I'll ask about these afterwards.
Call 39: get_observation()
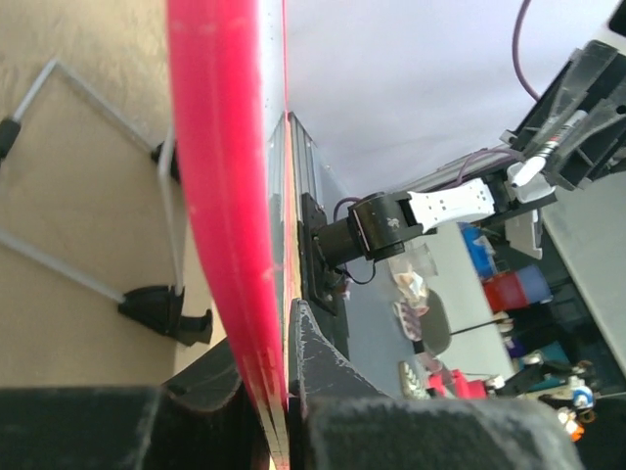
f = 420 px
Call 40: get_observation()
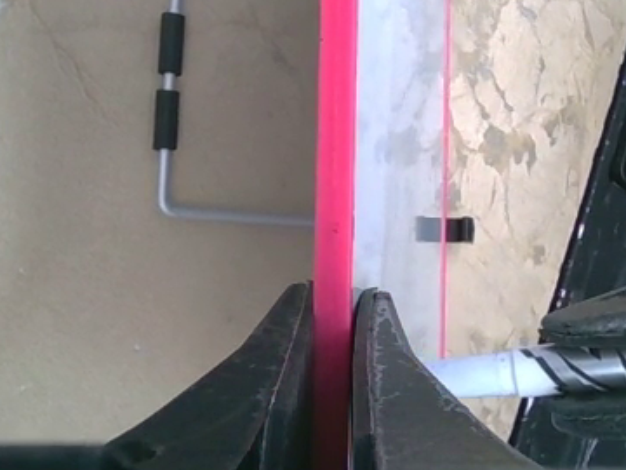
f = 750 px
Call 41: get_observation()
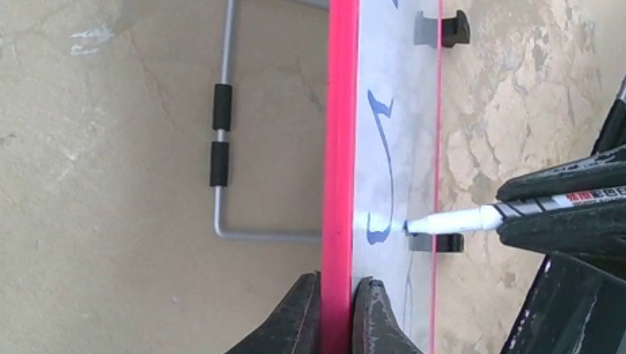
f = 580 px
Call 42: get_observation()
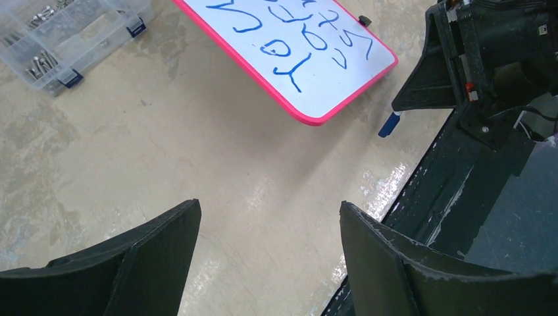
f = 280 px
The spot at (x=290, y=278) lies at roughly 36.2 cm from the camera.
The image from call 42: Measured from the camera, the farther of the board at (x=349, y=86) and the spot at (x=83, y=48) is the spot at (x=83, y=48).
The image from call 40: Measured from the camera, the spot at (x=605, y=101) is 49.7 cm away.
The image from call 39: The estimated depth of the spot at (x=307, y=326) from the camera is 11.3 cm.
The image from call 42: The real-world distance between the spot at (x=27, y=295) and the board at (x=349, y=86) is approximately 29.1 cm.
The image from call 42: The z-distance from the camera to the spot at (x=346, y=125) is 41.6 cm.
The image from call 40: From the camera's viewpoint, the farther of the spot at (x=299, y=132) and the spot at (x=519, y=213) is the spot at (x=519, y=213).
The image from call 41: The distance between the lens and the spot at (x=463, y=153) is 42.9 cm.
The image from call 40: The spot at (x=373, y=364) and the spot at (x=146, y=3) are 26.8 cm apart.
